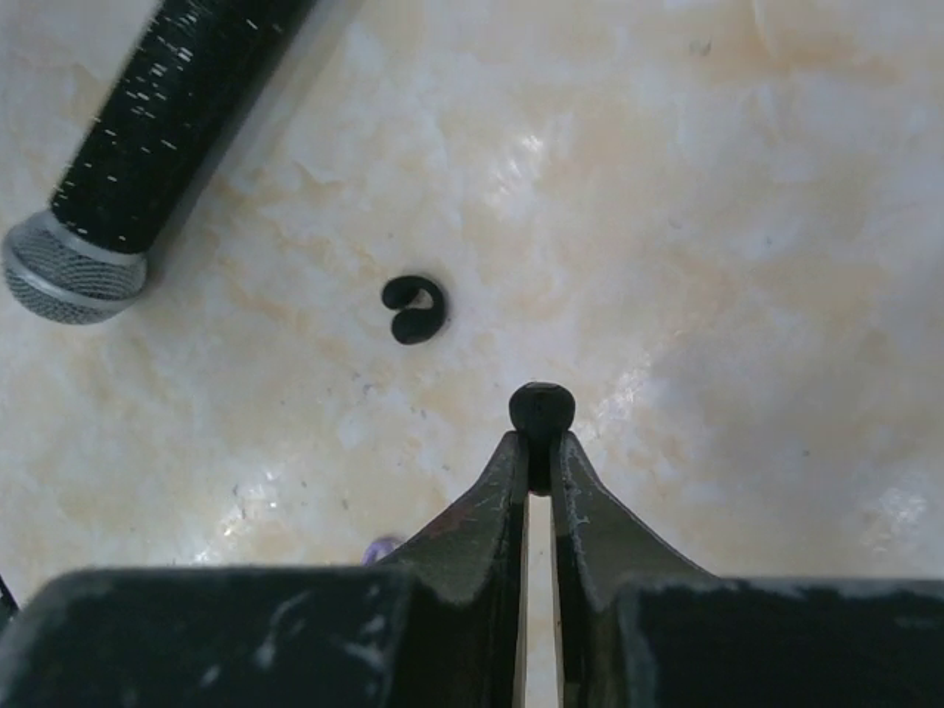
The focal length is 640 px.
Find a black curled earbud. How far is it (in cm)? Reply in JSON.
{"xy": [410, 291], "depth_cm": 24.0}
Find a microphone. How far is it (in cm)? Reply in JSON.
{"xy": [210, 44], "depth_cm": 23.9}
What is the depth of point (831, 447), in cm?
19.4
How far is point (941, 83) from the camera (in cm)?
17.8
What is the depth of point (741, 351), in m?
0.202
